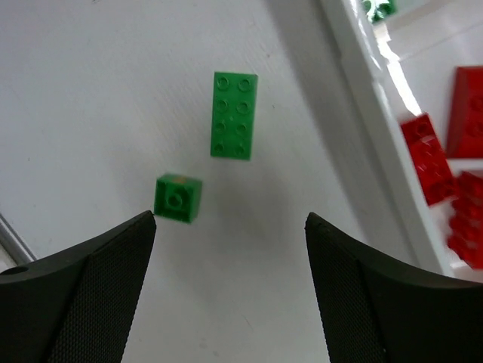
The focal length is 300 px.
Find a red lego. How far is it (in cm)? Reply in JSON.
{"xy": [465, 128], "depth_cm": 18.9}
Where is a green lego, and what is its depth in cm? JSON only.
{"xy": [234, 88], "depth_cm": 21.7}
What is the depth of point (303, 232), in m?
0.25
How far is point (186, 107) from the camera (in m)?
0.23
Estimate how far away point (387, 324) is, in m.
0.07
